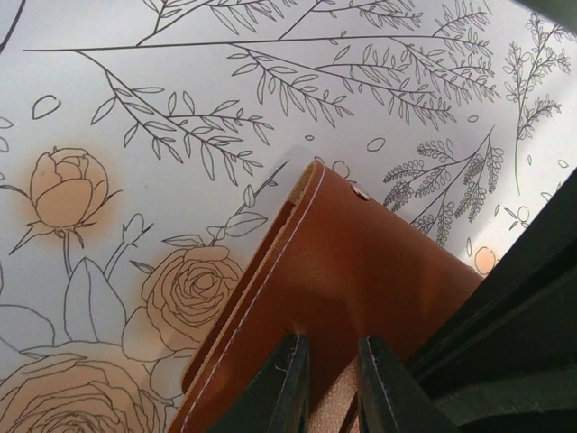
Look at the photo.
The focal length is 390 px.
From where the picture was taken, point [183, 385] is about 10.2 cm away.
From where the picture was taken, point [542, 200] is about 15.4 cm away.
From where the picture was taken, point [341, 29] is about 12.7 cm away.
